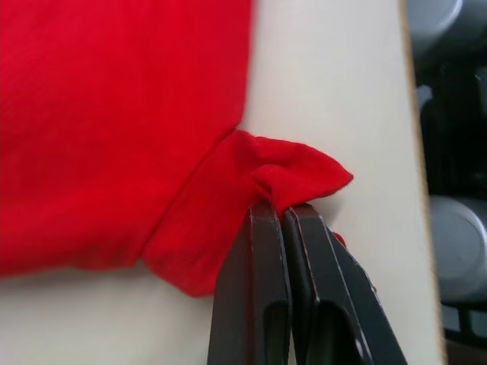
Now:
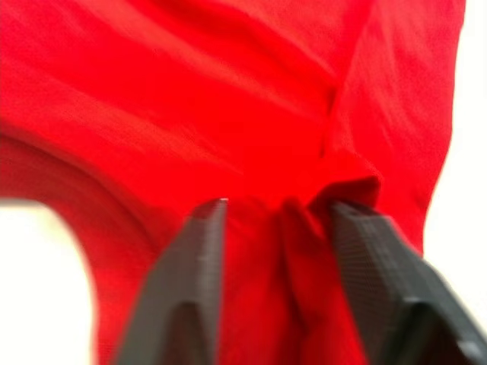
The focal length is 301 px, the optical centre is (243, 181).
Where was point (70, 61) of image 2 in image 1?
out of view
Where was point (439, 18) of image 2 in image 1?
out of view
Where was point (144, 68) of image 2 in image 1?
out of view
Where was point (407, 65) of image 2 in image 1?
out of view
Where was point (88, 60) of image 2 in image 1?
out of view
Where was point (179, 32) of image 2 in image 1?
out of view
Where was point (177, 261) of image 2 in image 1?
on the gripper
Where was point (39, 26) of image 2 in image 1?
out of view
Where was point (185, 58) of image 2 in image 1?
out of view
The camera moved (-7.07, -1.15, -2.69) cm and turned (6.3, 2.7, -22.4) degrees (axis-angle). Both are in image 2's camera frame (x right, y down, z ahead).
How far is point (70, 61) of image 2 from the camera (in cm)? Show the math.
Match in image 1: out of view, so can't triangulate
Estimated depth ≈ 12.1 cm
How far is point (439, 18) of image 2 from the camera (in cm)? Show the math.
Match in image 1: out of view, so can't triangulate
Estimated depth ≈ 17.2 cm
